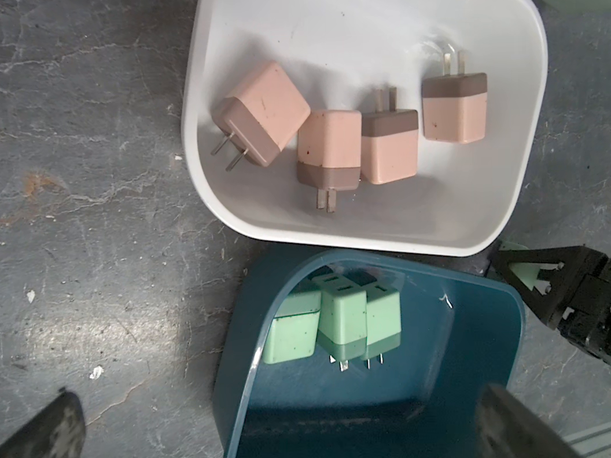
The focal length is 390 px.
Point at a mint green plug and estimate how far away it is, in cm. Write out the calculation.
Position in the image: (341, 330)
Edges: (318, 323), (366, 319)
Size in pixels = √((366 - 318)² + (323 - 319)²) = 48 px
Physical size ≈ 3.4 cm
Depth = focal length × physical size / size in pixels = 390 × 3.4 / 48 = 27.6 cm
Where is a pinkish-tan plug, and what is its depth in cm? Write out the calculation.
Position in the image: (260, 116)
Edges: (229, 93), (283, 148)
Size in pixels = √((283 - 229)² + (148 - 93)²) = 77 px
Physical size ≈ 4.3 cm
Depth = focal length × physical size / size in pixels = 390 × 4.3 / 77 = 21.8 cm
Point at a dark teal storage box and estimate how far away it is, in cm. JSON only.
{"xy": [337, 443], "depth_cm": 30.2}
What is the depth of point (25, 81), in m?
0.196
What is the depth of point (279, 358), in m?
0.265
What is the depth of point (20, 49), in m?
0.193
